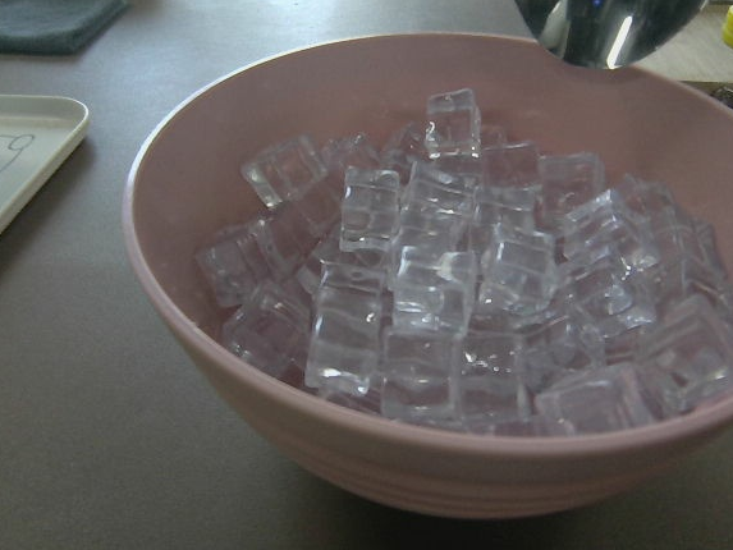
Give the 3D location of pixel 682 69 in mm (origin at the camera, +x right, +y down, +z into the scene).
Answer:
(224, -146, 414)

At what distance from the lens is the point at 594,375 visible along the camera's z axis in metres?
0.16

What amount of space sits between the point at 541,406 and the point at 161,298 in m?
0.10

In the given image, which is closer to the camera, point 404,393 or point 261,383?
point 261,383

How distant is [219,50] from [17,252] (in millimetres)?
258

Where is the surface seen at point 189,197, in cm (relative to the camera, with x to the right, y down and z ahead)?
(-6.1, -2.7, 20.6)

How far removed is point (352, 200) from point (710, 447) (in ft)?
0.52

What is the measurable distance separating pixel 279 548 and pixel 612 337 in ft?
0.41

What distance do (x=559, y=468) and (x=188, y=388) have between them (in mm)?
163

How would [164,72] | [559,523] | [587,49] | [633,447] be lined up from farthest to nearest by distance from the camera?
[164,72], [587,49], [559,523], [633,447]

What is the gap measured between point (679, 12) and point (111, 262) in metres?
0.26

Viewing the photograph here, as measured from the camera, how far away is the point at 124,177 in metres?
0.35

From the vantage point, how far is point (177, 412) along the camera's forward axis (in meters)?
0.23

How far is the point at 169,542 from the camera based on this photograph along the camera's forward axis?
0.19 m

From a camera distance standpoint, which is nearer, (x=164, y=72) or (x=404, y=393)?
(x=404, y=393)

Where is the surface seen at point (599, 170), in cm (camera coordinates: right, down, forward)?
(8.8, -3.9, 22.2)

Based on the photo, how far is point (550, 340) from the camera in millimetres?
187

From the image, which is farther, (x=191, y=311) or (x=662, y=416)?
(x=191, y=311)

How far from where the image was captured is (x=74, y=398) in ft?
0.77

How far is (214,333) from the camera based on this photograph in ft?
0.65

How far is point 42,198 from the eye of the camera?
1.085 feet

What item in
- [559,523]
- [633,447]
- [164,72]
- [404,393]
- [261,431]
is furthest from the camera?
[164,72]

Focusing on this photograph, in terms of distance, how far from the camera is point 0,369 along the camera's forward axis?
24.4 cm
